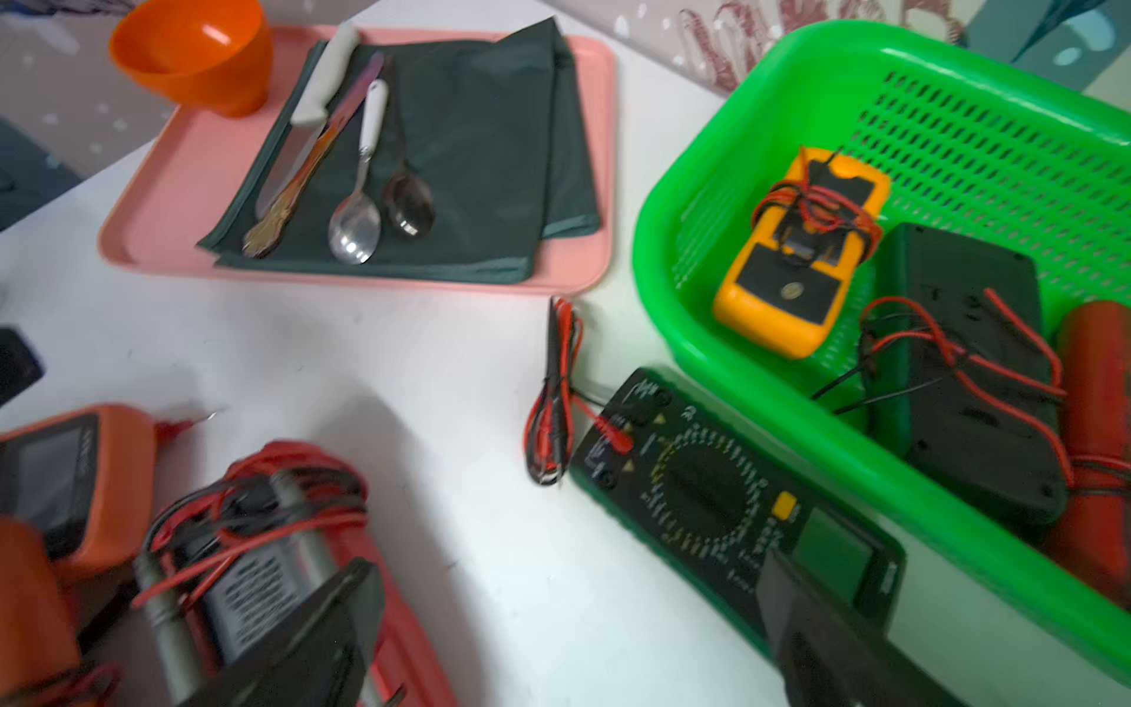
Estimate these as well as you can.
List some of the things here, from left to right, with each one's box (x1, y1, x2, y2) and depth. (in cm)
- pink tray: [98, 26, 617, 295], 32.7 cm
- orange bowl: [110, 0, 273, 117], 33.9 cm
- dark green cloth napkin: [199, 19, 600, 284], 33.1 cm
- white handled knife: [254, 21, 360, 219], 33.1 cm
- metal spoon: [328, 79, 389, 265], 29.0 cm
- metal spoon: [383, 58, 436, 239], 30.2 cm
- black digital multimeter: [571, 369, 905, 655], 21.2 cm
- green plastic basket: [634, 22, 1131, 685], 25.6 cm
- orange multimeter: [713, 147, 891, 359], 24.3 cm

